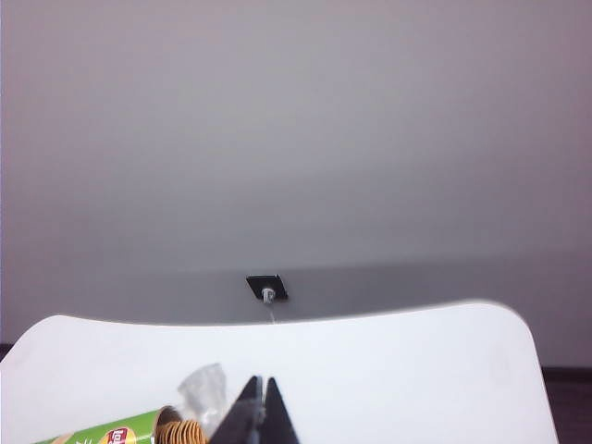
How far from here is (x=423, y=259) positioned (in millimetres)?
887

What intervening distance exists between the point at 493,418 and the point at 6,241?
1.259 meters

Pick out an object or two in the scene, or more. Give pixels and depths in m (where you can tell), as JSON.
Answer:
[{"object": "chips", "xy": [179, 434]}, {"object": "small black fitting", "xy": [265, 289], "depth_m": 1.045}, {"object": "protruding container", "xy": [116, 429], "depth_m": 0.414}]

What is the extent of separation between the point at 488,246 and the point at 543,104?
0.296 m

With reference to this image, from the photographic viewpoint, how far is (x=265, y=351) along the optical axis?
51.7cm

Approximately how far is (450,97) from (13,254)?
1211 mm

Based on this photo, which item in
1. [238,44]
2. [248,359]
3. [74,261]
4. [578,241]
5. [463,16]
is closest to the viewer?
[248,359]

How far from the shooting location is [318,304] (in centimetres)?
105.3

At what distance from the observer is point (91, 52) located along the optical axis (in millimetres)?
738

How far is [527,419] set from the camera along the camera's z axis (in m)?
0.374

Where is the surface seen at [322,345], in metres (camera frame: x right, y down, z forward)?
(0.025, 0.148, 0.500)

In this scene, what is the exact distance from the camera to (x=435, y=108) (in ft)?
2.230

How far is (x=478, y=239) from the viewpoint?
825mm

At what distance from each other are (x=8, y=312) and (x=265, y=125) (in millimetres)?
1246

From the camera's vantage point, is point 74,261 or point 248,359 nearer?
point 248,359

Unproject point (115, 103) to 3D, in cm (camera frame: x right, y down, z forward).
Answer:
(-34.9, -22.1, 79.4)

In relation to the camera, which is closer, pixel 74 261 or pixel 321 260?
pixel 321 260

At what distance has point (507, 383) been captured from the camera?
1.321 ft
